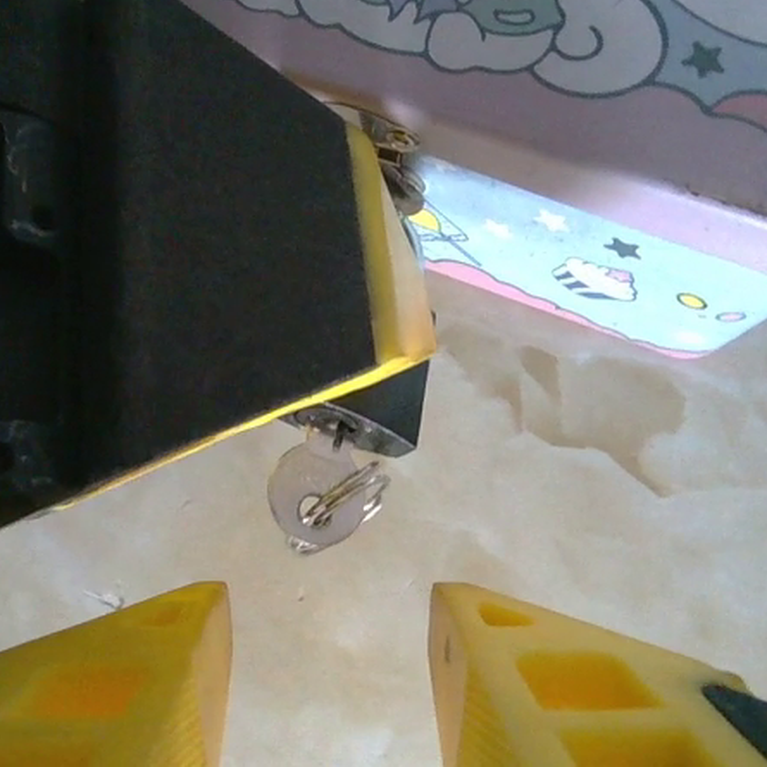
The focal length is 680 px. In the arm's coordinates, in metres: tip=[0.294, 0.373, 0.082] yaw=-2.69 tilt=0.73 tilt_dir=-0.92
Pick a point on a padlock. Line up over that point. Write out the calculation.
Padlock: pixel (359, 430)
Where the gripper would land: (381, 586)
Gap right in the picture ≈ 0.003 m
Gap up in the picture ≈ 0.029 m
Picture right, in the arm's axes = (cos(yaw), sin(yaw)) = (cos(-2.69), sin(-2.69)) = (-0.900, -0.436)
Picture up, in the arm's axes = (-sin(yaw), cos(yaw)) = (0.436, -0.900)
Move = gap right · picture right + gap up · picture up = 0.003 · (-0.900, -0.436) + 0.029 · (0.436, -0.900) = (0.010, -0.027) m
Target = tip + move = (0.294, 0.373) + (0.010, -0.027) = (0.304, 0.346) m
Length of the move = √(0.010² + (-0.027)²) = 0.029 m
Lined up to begin with (within 0.02 m)? 0.029 ≥ 0.02, so no
